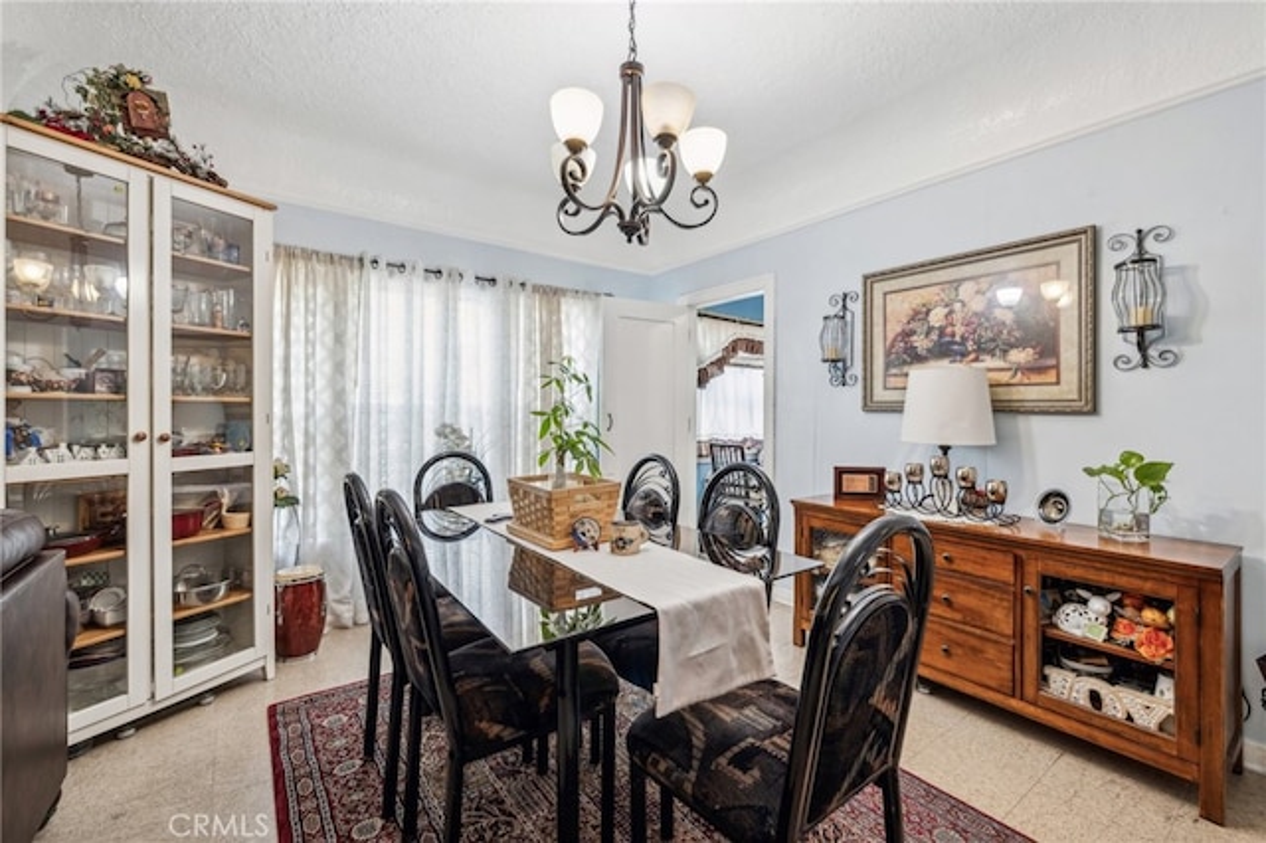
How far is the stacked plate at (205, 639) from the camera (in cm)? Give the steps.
Endpoints: (220, 613), (175, 671)
Physical span ~ 30.5 cm
Span in pixels = sqrt((220 - 175)**2 + (671 - 613)**2) = 73 px
Focal length ~ 570 px
Depth = focal length * physical span / span in pixels = 570 * 30.5 / 73 = 238.2 cm
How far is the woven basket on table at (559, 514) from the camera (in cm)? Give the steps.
Endpoints: (510, 506), (618, 506)
Physical span ~ 35.2 cm
Span in pixels = 618 - 510 = 108 px
Depth = focal length * physical span / span in pixels = 570 * 35.2 / 108 = 185.8 cm
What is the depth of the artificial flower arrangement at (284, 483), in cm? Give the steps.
Endpoints: (279, 457), (282, 508)
Physical span ~ 25.7 cm
Span in pixels = sqrt((282 - 279)**2 + (508 - 457)**2) = 51 px
Depth = focal length * physical span / span in pixels = 570 * 25.7 / 51 = 287.2 cm
